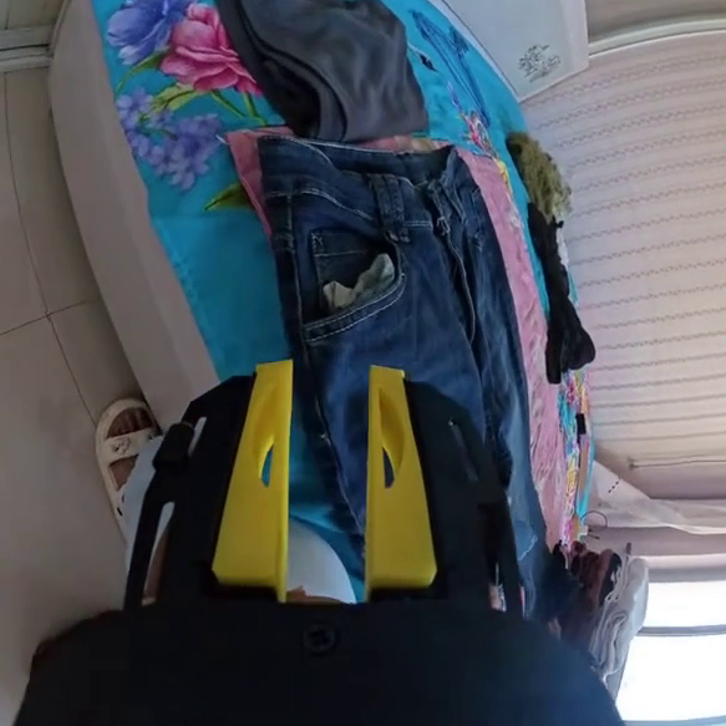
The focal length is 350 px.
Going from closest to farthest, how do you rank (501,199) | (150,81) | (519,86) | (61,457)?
(150,81), (61,457), (501,199), (519,86)

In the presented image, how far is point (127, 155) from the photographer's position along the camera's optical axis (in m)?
0.216

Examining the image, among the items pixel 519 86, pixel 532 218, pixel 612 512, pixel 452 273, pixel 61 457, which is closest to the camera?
pixel 452 273

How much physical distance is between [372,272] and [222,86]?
0.639 ft

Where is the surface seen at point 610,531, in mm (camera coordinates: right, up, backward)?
(1646, -1086, -1829)

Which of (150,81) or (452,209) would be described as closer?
(150,81)

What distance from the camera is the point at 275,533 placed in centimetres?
6.6

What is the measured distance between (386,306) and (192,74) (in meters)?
0.249

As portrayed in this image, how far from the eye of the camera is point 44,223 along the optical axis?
1.545 ft

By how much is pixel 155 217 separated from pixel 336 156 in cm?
15.1

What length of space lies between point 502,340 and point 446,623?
1.658 feet

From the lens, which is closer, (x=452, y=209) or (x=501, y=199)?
(x=452, y=209)

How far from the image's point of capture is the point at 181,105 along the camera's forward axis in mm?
205

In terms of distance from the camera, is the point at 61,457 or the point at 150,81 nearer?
the point at 150,81

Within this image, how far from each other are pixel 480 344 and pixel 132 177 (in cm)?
37.8

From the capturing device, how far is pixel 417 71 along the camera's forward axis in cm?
47.6

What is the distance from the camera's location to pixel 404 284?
27.0 cm

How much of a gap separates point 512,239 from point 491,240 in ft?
0.895

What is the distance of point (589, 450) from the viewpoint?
168.7 cm

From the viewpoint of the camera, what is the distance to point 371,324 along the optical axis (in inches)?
9.72

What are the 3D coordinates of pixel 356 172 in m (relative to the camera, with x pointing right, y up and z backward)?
(-0.003, 0.160, -0.270)

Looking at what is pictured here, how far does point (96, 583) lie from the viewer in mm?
481

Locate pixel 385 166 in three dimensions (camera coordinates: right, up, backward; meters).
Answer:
(0.024, 0.185, -0.301)
